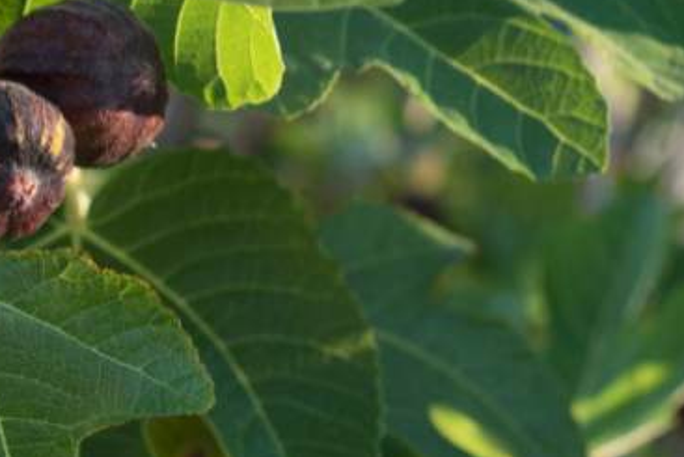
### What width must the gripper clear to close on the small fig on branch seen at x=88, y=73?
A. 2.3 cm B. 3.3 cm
B.

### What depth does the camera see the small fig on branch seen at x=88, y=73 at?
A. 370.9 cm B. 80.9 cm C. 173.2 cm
B.

